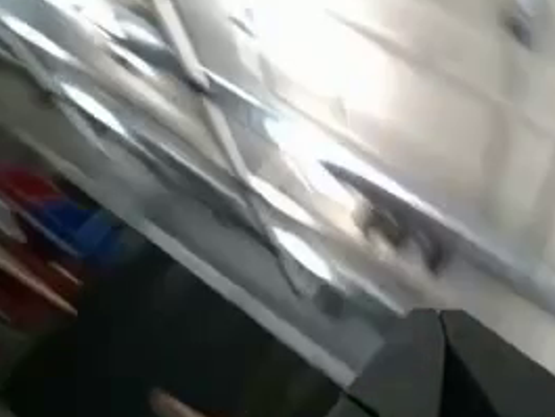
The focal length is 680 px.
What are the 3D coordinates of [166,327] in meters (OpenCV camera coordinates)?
(-0.735, 0.819, 4.790)

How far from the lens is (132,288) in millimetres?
4866

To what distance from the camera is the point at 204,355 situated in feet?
15.537

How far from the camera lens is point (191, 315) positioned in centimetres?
481.6

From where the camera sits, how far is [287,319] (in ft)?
14.972

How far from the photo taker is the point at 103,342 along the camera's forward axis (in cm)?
477.0

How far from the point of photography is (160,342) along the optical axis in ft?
15.628

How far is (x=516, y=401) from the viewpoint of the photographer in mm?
70

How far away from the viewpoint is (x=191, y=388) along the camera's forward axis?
466.9 cm

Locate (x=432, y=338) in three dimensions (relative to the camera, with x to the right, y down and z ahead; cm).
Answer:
(2.1, 1.8, 9.1)

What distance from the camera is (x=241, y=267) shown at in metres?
4.694

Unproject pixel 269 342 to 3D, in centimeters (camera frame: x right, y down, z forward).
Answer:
(-4.1, 93.4, 476.4)
